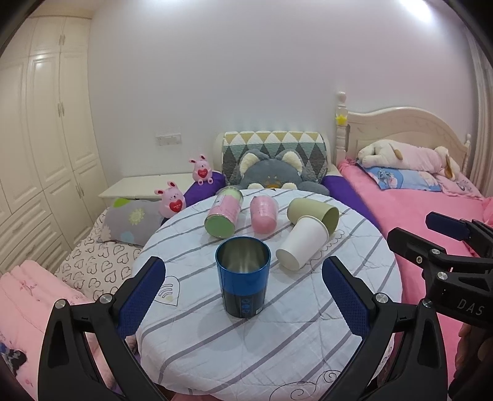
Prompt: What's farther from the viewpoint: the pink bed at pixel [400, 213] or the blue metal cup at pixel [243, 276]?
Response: I think the pink bed.

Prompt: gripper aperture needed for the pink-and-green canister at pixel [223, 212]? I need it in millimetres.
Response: My estimate is 61 millimetres.

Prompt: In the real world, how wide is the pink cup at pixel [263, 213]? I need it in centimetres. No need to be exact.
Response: About 6 centimetres across.

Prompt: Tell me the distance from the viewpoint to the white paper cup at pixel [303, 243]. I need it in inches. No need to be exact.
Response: Estimated at 12 inches.

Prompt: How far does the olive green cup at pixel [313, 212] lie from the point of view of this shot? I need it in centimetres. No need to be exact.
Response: Roughly 36 centimetres from the viewpoint.

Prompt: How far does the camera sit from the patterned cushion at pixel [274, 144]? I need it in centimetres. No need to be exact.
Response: That's 112 centimetres.

